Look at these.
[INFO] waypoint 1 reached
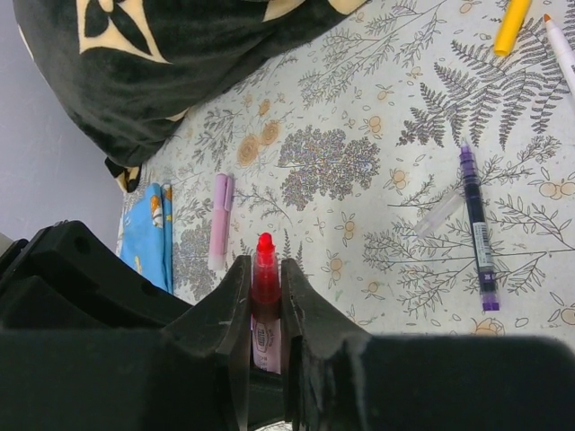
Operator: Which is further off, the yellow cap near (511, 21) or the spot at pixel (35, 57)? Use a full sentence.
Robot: As for the yellow cap near (511, 21) and the spot at pixel (35, 57), the farther away is the spot at pixel (35, 57).
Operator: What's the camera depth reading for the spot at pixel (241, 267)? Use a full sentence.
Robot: Judging by eye, the spot at pixel (241, 267) is 13.1 cm from the camera.
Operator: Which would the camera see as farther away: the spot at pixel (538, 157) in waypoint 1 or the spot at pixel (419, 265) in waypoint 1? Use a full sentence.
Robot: Measured from the camera, the farther of the spot at pixel (538, 157) in waypoint 1 and the spot at pixel (419, 265) in waypoint 1 is the spot at pixel (419, 265) in waypoint 1.
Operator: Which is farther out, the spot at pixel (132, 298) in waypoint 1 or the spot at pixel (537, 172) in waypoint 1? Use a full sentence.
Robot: Of the spot at pixel (132, 298) in waypoint 1 and the spot at pixel (537, 172) in waypoint 1, the one sitting further away is the spot at pixel (537, 172) in waypoint 1.
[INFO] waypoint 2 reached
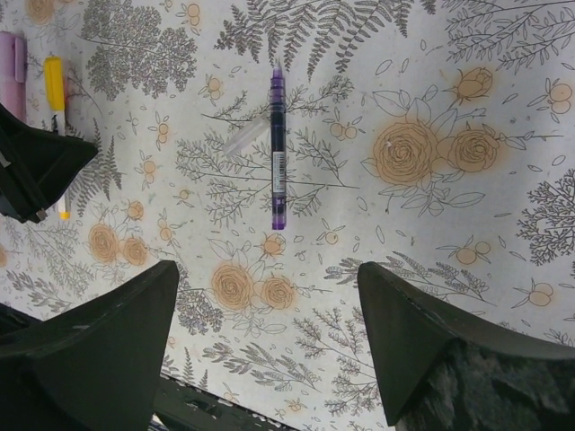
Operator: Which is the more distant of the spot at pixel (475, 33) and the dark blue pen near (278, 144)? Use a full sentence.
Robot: From the camera's viewpoint, the farther of the spot at pixel (475, 33) and the dark blue pen near (278, 144) is the dark blue pen near (278, 144).
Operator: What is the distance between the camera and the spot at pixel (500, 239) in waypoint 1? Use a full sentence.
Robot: The distance from the camera to the spot at pixel (500, 239) in waypoint 1 is 26.2 cm.
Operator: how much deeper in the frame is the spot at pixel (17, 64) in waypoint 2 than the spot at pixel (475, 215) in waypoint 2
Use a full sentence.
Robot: Subtracting the depth of the spot at pixel (475, 215) in waypoint 2 from that of the spot at pixel (17, 64) in waypoint 2 gives 11.9 cm.
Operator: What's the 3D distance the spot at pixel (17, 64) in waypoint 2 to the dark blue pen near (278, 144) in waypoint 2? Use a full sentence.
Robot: The dark blue pen near (278, 144) in waypoint 2 lies at a distance from the spot at pixel (17, 64) in waypoint 2 of about 28.9 cm.
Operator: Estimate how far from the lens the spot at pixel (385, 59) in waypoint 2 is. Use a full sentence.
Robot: The depth at the spot at pixel (385, 59) in waypoint 2 is 25.5 cm.
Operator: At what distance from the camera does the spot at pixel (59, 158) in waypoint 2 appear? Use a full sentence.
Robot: The spot at pixel (59, 158) in waypoint 2 appears at a camera distance of 31.6 cm.
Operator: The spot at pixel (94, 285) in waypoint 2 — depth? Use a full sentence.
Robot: Measured from the camera, the spot at pixel (94, 285) in waypoint 2 is 38.7 cm away.
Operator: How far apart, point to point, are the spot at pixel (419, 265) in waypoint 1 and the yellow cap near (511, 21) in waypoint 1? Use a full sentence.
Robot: The segment joining the spot at pixel (419, 265) in waypoint 1 and the yellow cap near (511, 21) in waypoint 1 has a length of 18.2 cm.
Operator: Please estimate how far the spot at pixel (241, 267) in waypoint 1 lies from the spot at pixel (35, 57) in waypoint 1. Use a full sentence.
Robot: Measured point to point, the spot at pixel (241, 267) in waypoint 1 and the spot at pixel (35, 57) in waypoint 1 are 56.2 cm apart.
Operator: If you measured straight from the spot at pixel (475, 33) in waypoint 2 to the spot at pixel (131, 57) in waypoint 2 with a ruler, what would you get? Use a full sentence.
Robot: The direct distance between the spot at pixel (475, 33) in waypoint 2 and the spot at pixel (131, 57) in waypoint 2 works out to 26.5 cm.
